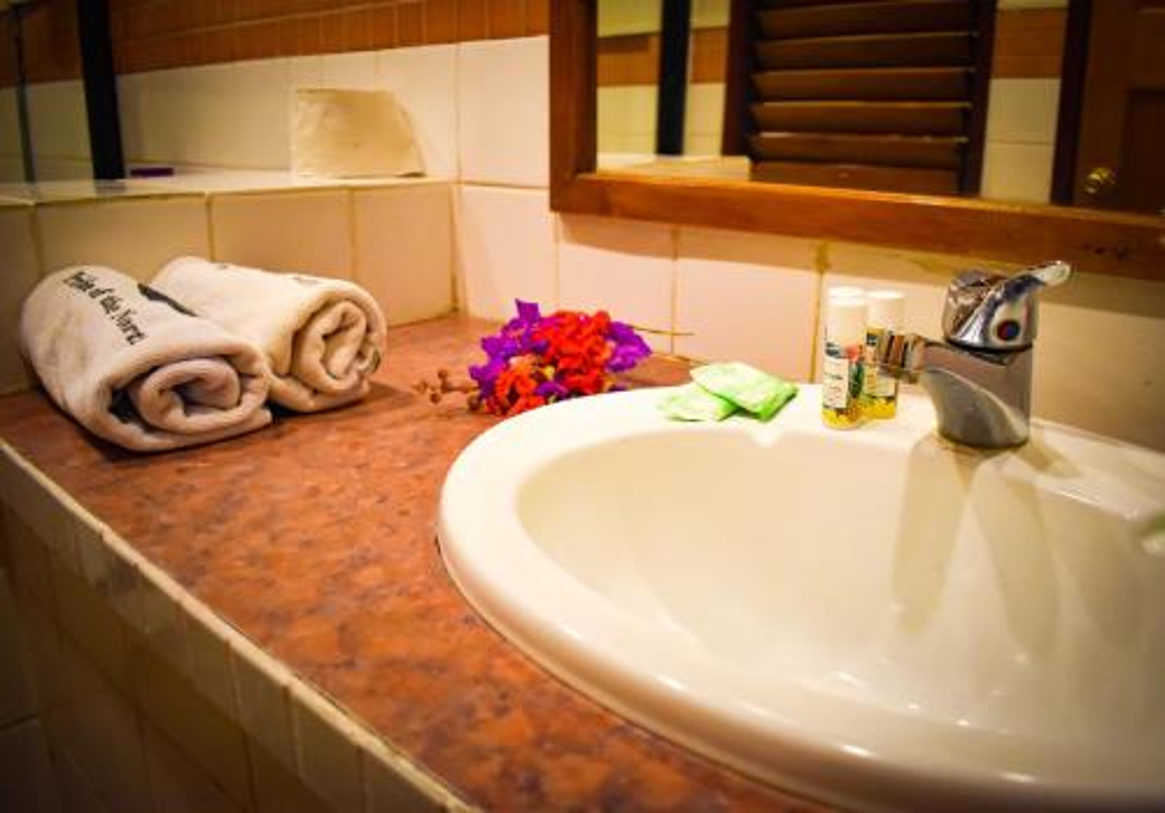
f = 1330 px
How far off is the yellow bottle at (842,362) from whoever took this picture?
Approximately 79 centimeters.
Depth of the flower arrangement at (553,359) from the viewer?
Approximately 89 centimeters.
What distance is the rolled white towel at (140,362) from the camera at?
Approximately 80 centimeters.
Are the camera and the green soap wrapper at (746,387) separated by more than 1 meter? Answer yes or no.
No.
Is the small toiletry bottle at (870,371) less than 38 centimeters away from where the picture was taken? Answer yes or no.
No.
